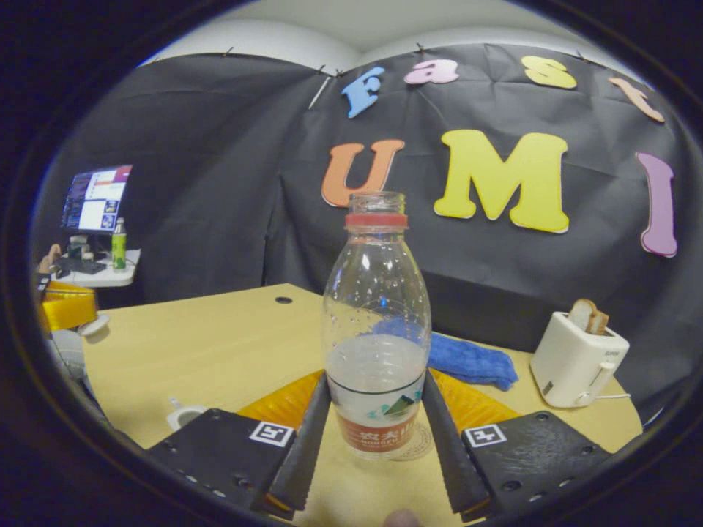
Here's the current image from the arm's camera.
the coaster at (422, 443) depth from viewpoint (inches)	7.5
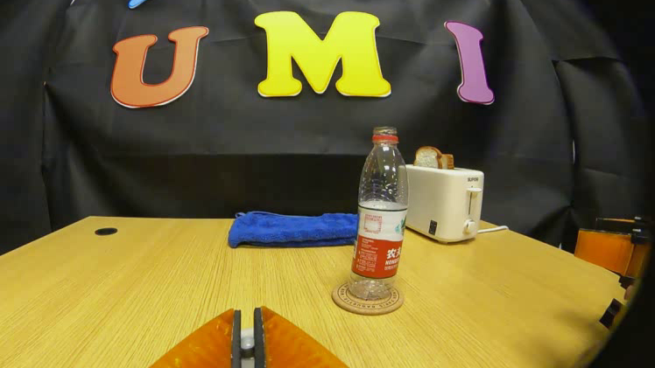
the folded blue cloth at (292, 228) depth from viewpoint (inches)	19.9
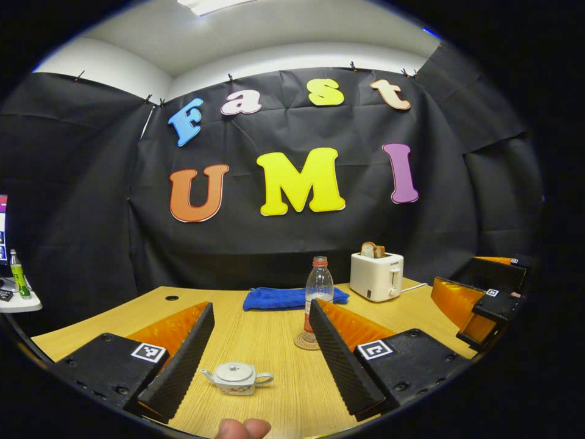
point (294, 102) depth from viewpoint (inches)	31.7
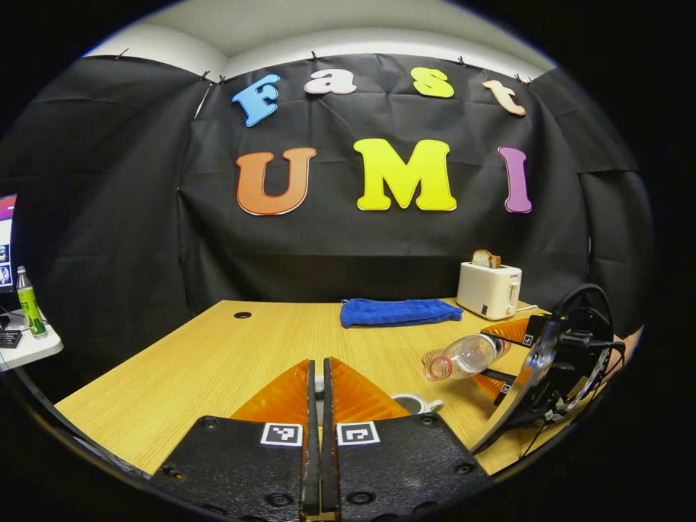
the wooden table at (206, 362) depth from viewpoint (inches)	12.6
